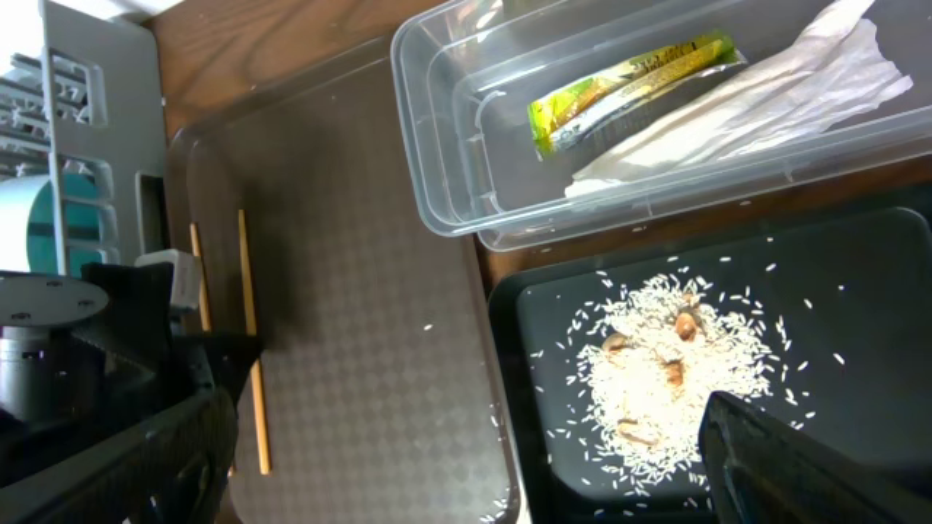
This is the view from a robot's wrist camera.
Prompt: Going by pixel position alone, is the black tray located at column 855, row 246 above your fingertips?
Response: yes

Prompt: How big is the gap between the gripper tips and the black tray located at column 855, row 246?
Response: 30.0 cm

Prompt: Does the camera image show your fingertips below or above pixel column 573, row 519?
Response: above

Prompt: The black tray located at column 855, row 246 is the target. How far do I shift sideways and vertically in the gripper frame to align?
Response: right 23.2 cm / down 3.7 cm

